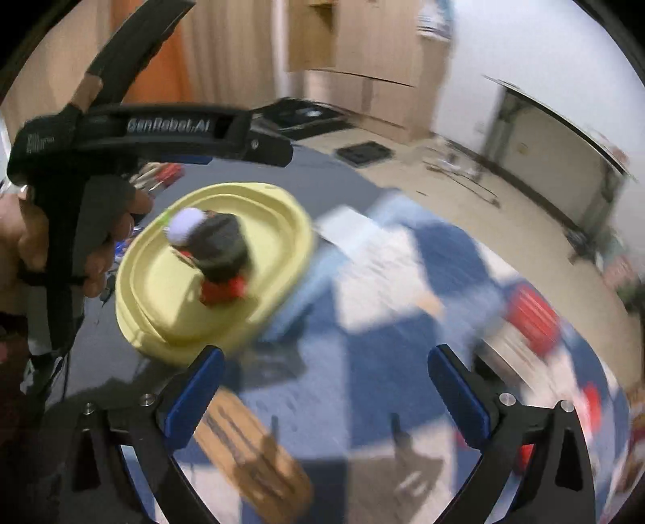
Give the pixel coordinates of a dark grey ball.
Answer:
[221,246]

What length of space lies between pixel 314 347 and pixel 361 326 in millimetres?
52

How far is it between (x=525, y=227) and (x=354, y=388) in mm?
1412

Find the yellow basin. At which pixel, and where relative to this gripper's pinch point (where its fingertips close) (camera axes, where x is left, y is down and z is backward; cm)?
(281, 226), offset (5.6, -9.8, -17.6)

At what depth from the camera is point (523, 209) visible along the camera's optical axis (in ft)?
3.727

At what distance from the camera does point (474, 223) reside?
102.4 cm

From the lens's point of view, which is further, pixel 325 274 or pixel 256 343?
pixel 325 274

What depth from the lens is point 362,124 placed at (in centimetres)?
159.8

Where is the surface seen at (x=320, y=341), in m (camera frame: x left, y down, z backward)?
(0.006, 0.066, -0.243)

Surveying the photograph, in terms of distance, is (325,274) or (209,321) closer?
(209,321)

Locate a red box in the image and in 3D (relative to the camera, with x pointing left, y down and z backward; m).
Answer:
(220, 292), at (0.110, 0.017, -0.243)

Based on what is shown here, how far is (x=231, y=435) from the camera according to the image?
0.585 ft

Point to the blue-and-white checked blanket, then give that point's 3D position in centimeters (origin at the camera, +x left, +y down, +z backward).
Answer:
(403, 322), at (-8.0, 4.8, -24.6)

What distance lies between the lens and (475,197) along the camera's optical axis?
1153 millimetres

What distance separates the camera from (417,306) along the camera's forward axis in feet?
0.838

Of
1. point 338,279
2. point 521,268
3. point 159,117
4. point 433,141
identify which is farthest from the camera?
point 433,141

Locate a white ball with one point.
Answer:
[186, 223]

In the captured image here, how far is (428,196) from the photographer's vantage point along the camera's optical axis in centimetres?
112.4

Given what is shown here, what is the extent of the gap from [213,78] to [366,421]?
6.394ft

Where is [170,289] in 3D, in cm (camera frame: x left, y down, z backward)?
(18.9, 1.7, -26.0)

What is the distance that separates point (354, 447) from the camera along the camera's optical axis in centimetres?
17.8

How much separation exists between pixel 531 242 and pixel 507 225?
0.167 metres
